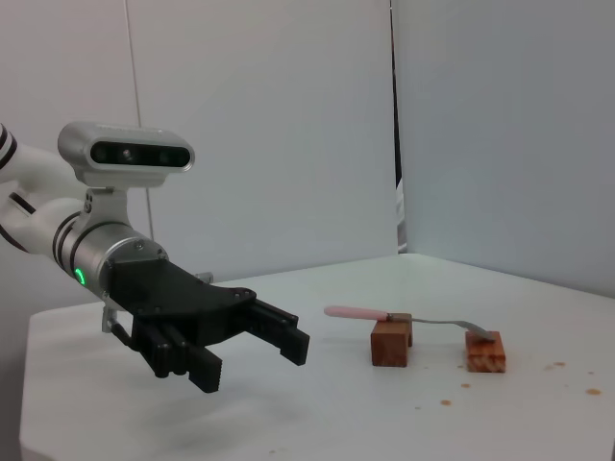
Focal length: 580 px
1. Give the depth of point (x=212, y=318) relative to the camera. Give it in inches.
About 14.9 inches.
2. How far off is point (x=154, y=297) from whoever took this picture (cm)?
About 38.2 centimeters.
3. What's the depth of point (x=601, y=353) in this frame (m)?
About 0.499 meters.
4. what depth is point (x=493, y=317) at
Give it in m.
About 0.619 meters.
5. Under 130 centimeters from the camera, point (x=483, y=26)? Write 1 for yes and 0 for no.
1
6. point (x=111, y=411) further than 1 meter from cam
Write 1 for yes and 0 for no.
0
